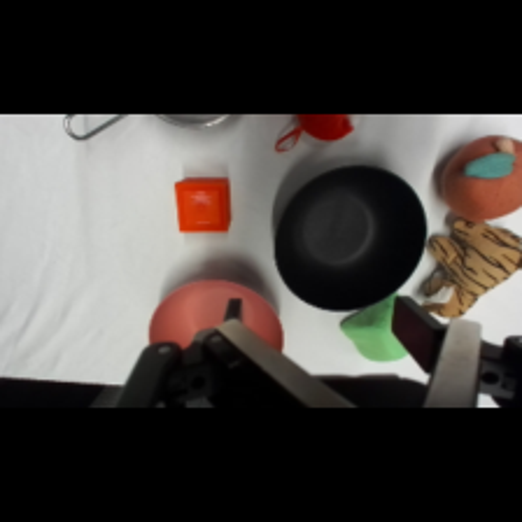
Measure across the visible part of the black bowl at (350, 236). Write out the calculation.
Actual size ~ 17.4 cm
Edge pixels: (276, 238), (425, 238)
Size in the image = 425 - 276 = 149 px
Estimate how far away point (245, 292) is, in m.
0.41
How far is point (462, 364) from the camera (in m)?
0.08
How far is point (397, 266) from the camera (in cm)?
35.4
